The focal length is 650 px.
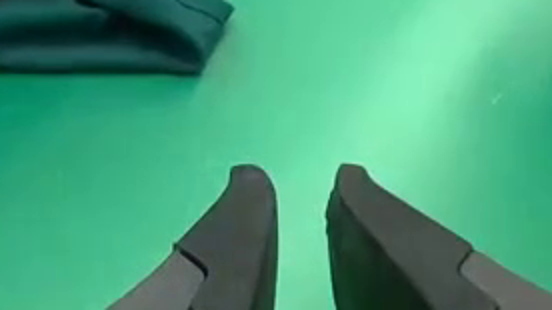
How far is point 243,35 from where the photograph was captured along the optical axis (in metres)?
0.302

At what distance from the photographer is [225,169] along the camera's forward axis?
242 millimetres

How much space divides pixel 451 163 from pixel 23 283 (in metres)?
0.176

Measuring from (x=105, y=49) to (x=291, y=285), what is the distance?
0.407 ft

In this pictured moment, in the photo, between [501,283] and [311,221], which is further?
[311,221]

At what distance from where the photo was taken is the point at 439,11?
1.214 ft

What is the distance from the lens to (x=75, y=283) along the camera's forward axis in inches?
7.66

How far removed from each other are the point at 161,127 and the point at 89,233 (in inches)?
2.21

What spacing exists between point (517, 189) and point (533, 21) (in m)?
0.157

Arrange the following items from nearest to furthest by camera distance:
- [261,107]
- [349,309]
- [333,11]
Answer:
[349,309], [261,107], [333,11]

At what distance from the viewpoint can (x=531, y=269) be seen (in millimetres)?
247

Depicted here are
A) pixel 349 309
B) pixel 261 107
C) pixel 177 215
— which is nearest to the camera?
pixel 349 309

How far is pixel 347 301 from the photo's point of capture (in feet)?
0.310

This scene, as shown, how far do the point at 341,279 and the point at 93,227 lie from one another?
132 mm

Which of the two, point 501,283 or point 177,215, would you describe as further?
point 177,215

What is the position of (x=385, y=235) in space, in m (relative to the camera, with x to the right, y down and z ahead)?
(0.013, 0.009, 0.080)

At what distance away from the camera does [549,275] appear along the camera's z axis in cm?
24.7

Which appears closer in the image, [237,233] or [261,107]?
[237,233]

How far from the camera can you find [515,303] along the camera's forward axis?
0.214ft

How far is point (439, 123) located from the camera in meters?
0.298

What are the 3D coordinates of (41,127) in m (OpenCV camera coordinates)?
(-0.086, -0.010, 0.231)

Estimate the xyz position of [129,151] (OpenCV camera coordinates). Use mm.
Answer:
(-54, -2, 235)

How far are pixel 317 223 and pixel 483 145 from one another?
0.100 m
